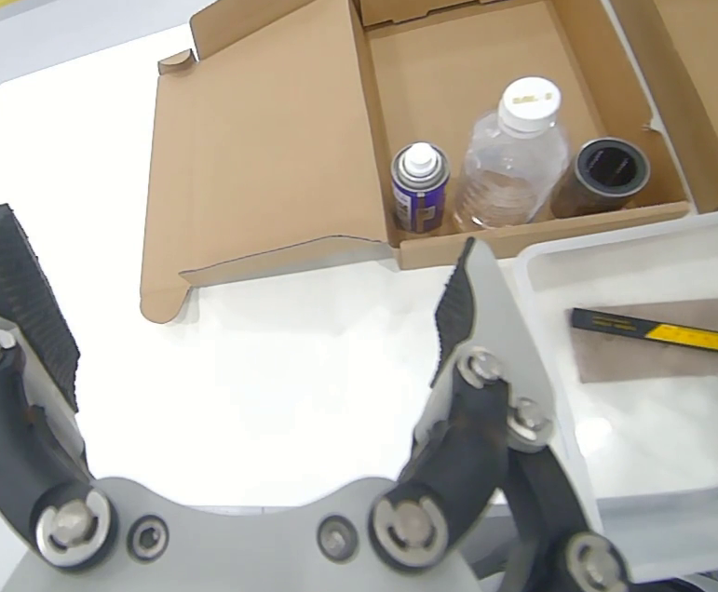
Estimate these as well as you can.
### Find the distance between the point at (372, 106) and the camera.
43.3 cm

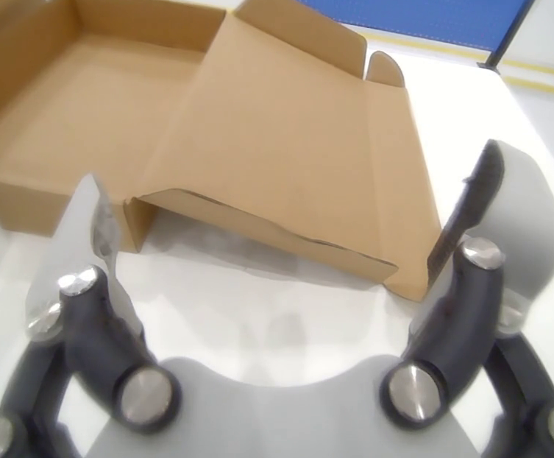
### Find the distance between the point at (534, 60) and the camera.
233.5 cm

